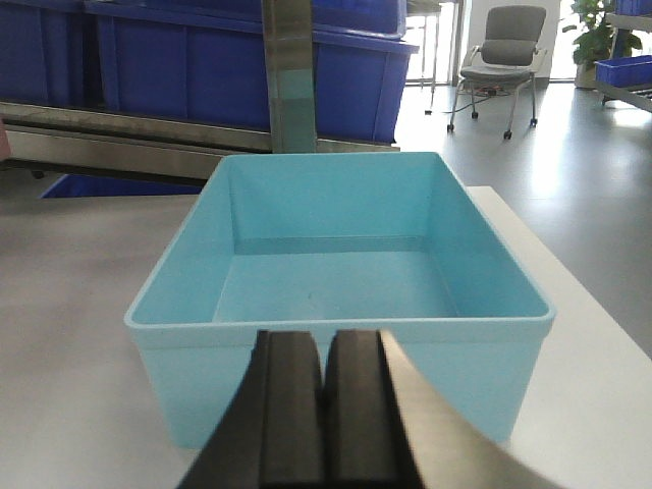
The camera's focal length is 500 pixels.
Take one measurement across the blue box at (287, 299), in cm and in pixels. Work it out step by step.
Real size ≈ 24.1 cm
Endpoints: (133, 303), (540, 293)
Size in pixels = √((540 − 133)² + (303 − 293)²) = 407 px
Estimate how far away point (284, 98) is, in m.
0.70
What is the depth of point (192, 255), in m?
0.41
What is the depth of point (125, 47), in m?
0.74
